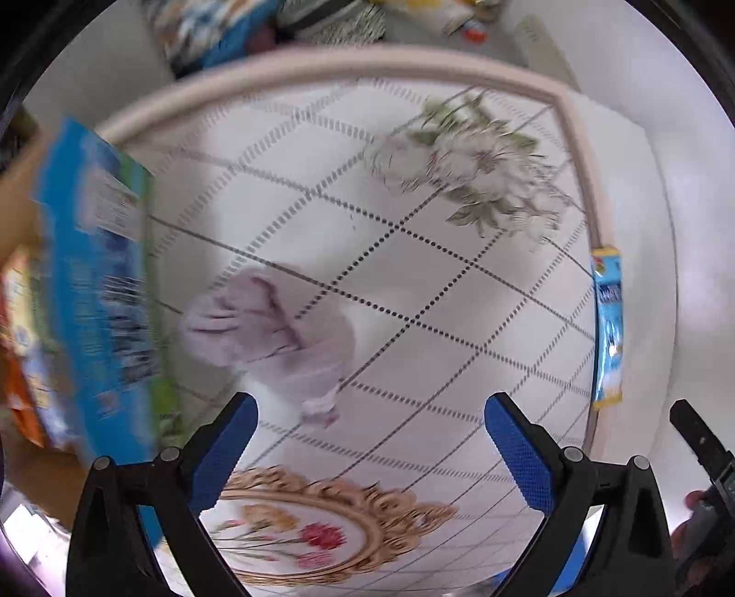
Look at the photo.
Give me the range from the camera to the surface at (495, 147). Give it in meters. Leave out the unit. 0.194
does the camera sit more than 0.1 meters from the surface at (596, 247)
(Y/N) Y
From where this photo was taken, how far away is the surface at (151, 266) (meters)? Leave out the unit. 0.164
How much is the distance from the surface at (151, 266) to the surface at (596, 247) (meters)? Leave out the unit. 0.410
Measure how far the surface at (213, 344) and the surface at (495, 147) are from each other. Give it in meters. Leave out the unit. 0.259
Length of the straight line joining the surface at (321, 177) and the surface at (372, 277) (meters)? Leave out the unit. 0.079
